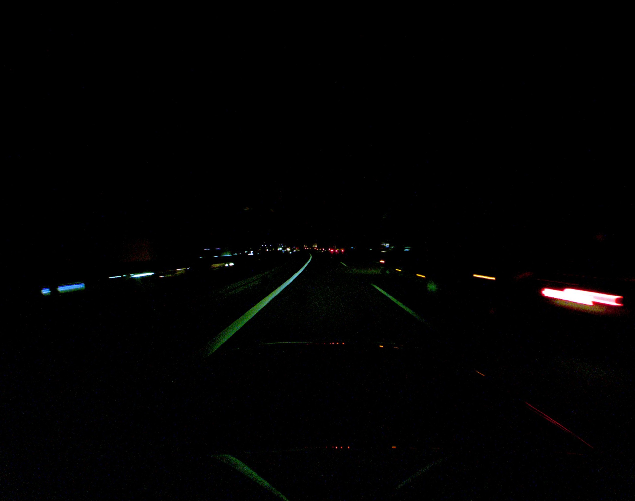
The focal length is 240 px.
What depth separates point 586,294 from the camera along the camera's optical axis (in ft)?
8.81

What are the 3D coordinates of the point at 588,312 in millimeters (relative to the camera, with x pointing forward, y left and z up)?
(2924, -3278, -766)

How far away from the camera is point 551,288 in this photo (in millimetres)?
3037

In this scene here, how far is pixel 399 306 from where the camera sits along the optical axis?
619 centimetres

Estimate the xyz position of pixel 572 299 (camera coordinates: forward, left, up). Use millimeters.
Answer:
(2901, -3065, -606)

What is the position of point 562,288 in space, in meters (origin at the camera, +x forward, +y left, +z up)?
(2.91, -2.95, -0.48)

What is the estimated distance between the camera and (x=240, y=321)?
5.19 m

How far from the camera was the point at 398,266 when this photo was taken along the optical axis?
30.3 ft

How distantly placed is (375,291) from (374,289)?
1.51 ft

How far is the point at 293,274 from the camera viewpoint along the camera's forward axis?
49.7 ft

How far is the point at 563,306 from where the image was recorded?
290cm

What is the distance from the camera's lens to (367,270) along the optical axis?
16543mm

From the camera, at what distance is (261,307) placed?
21.2ft

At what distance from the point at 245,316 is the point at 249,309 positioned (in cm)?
57
